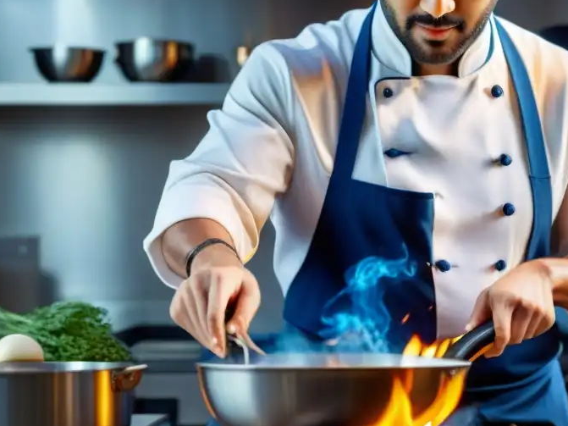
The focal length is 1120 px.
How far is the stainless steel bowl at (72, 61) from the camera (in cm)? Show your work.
Edge pixels: (29, 51), (105, 51)
Physical size ≈ 20.4 cm
Size in the image = 105 - 29 = 76 px
Distance = focal length * physical size / size in the image = 1120 * 20.4 / 76 = 300.6 cm
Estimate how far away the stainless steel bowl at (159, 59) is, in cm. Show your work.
Edge pixels: (115, 58), (193, 58)
Physical size ≈ 21.0 cm
Size in the image = 193 - 115 = 78 px
Distance = focal length * physical size / size in the image = 1120 * 21.0 / 78 = 301.5 cm
